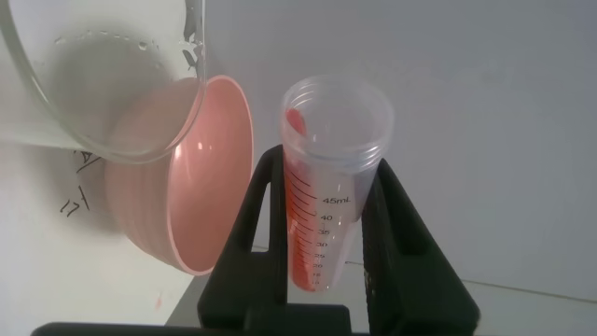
Input: Give the depth of the spot at (474,189) relative to the camera. Answer in cm. No need to be exact.
Output: 33
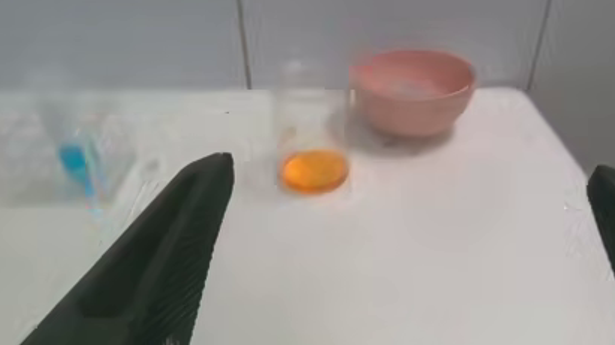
Input: Give the depth of the spot at (497,221) relative to the camera. Answer in cm. No need to be exact.
Output: 43
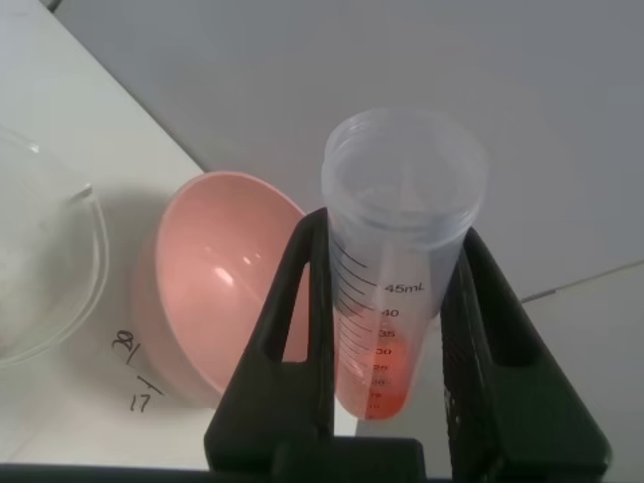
Input: Give the depth of the spot at (436,421) relative to the camera. Answer in cm. No need to be exact.
Output: 53
